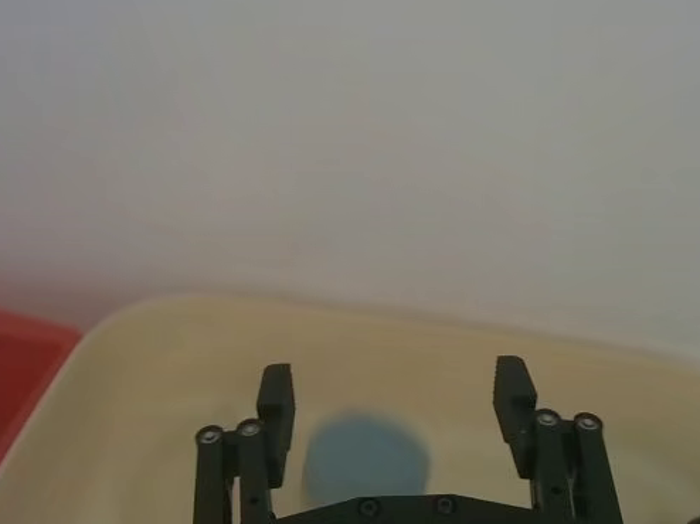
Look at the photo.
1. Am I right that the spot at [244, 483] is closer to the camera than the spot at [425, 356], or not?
yes
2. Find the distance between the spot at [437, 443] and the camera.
roughly 30.9 cm
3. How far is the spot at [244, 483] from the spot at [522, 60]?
roughly 17.4 cm
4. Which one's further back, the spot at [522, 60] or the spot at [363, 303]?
the spot at [363, 303]
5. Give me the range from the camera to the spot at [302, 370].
roughly 29.8 cm
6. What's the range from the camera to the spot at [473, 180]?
roughly 24.0 cm
